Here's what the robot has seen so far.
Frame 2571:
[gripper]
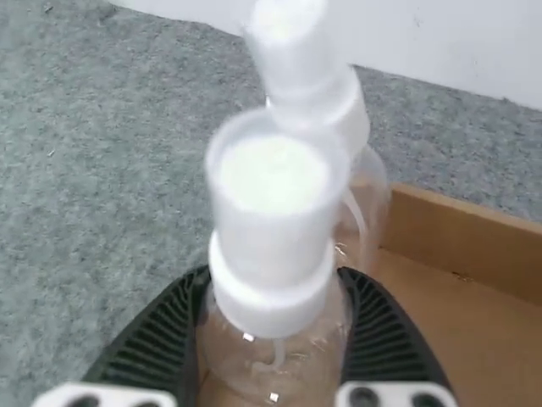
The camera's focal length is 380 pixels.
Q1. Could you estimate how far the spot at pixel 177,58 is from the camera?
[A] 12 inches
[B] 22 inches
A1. A

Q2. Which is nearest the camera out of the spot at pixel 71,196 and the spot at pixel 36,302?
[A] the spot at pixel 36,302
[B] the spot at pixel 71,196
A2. A

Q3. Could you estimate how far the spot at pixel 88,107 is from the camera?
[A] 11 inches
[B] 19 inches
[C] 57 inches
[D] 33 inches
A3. A

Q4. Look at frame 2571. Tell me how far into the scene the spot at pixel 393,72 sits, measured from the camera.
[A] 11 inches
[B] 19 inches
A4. A

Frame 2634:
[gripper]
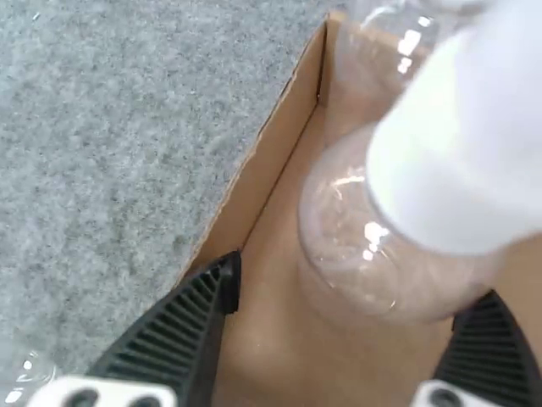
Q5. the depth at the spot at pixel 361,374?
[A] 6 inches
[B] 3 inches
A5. A

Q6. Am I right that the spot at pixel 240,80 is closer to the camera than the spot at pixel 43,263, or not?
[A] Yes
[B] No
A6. B

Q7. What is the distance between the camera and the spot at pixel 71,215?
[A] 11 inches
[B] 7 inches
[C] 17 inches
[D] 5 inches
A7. B

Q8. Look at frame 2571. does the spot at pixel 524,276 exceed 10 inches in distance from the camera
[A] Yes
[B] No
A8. B

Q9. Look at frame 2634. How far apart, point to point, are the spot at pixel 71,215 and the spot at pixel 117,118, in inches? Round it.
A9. 2 inches

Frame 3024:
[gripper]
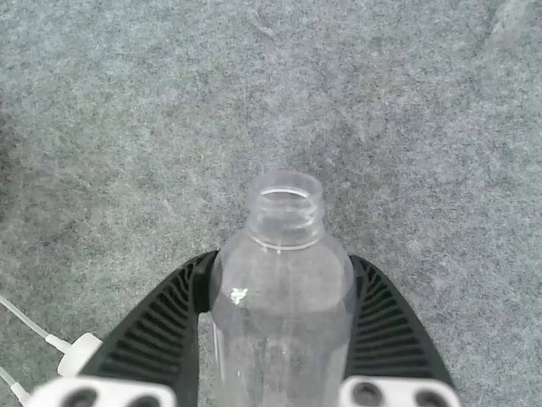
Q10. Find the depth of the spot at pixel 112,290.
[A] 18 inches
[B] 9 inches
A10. B

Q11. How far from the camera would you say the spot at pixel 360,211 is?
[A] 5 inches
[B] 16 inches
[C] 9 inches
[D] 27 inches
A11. C

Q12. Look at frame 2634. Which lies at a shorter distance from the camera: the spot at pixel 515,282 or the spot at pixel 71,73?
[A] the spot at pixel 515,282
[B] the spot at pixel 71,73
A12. A

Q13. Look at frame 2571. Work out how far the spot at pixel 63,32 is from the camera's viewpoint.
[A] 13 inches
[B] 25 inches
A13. A

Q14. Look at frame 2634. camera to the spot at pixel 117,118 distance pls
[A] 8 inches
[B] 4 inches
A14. A

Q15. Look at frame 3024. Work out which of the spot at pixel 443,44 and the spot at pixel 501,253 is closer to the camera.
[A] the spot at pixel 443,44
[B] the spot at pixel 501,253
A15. B

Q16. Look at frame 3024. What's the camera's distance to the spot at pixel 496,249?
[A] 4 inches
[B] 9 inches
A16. B

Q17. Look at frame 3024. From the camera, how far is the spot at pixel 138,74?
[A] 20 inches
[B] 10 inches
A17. B

